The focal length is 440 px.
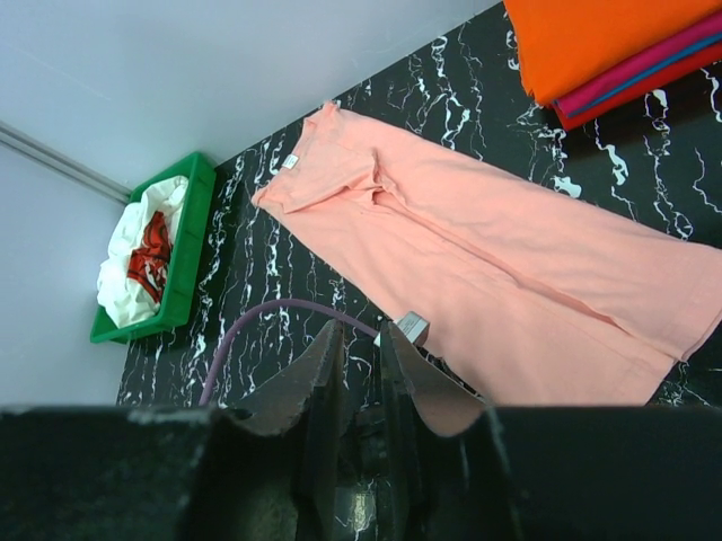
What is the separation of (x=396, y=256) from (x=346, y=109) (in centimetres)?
32.5

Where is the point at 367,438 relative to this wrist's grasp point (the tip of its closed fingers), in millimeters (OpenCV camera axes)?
(3, 116, 215)

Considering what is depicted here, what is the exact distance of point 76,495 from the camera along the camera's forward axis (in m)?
0.030

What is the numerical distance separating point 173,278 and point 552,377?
63.9 centimetres

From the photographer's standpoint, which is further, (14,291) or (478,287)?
(14,291)

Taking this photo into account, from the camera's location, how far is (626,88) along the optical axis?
17.84 inches

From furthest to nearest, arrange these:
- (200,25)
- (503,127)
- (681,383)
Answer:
1. (200,25)
2. (503,127)
3. (681,383)

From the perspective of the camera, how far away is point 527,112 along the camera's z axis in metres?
0.543

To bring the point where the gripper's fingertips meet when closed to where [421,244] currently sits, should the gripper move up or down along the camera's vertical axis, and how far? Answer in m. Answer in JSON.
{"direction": "up", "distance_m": 0.059}

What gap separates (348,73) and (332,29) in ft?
0.280

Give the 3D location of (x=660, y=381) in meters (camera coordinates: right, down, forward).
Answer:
(0.242, 0.087, 0.359)

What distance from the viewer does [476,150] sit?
0.565 m

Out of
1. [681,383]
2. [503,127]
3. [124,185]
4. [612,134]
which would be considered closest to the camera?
[681,383]

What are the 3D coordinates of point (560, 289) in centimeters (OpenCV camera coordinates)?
(19.2, 1.4, 43.5)

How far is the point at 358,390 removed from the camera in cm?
53.2

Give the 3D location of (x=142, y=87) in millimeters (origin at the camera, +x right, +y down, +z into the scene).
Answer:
(-388, -328, 761)

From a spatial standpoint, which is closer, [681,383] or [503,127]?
[681,383]

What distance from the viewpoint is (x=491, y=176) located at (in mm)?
531

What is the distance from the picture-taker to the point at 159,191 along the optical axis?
2.946ft

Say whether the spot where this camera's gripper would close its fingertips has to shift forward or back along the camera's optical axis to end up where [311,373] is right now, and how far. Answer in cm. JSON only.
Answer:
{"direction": "back", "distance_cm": 4.4}

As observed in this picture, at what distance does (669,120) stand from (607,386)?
27.7cm

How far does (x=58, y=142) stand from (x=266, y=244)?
0.514m

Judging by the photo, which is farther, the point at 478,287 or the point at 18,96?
the point at 18,96

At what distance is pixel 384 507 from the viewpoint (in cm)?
46.0

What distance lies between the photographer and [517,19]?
52.1 cm

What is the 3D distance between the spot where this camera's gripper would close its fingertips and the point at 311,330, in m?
0.473

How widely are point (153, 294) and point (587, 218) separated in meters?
0.747
